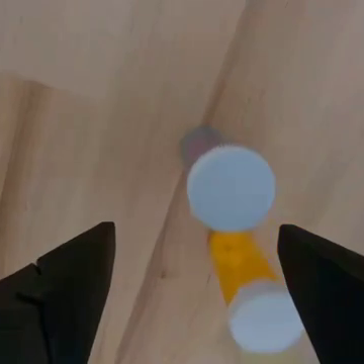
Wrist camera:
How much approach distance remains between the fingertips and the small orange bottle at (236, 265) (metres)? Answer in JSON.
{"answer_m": 0.017}
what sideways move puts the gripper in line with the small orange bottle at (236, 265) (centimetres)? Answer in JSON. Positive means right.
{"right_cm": 1.6}
